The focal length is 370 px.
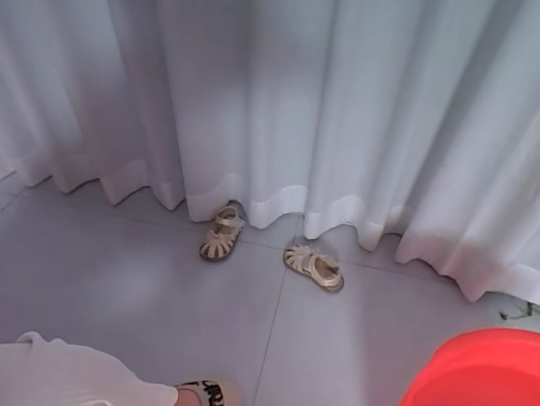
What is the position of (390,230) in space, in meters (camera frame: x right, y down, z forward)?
(0.312, 0.070, 0.945)

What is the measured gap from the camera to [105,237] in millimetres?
971

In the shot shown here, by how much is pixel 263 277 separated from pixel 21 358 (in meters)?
0.631

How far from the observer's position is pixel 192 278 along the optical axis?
890 mm

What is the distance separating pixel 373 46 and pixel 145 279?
2.428ft

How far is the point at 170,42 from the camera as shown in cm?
59.4

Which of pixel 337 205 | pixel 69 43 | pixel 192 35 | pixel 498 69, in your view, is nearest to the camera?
pixel 192 35

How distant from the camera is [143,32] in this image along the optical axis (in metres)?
0.612

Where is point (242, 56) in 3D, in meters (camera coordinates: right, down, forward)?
(-0.037, -0.196, 0.490)

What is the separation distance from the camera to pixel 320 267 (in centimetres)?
85.8

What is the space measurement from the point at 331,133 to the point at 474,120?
28.6 cm

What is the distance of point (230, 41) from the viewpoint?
44.1cm

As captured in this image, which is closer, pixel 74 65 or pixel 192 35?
pixel 192 35

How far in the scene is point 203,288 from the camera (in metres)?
0.881

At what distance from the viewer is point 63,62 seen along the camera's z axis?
0.713m

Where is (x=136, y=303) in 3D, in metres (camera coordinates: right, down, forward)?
(-0.337, 0.252, 0.921)

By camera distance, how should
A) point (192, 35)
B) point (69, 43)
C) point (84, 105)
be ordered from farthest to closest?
point (84, 105) → point (69, 43) → point (192, 35)

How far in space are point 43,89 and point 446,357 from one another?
0.881 metres

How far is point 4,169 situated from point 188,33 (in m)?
0.762

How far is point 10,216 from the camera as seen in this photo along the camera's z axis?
1005 millimetres

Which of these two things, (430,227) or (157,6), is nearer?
(157,6)

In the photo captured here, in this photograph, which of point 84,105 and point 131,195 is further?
point 131,195

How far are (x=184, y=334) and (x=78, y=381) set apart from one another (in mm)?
639
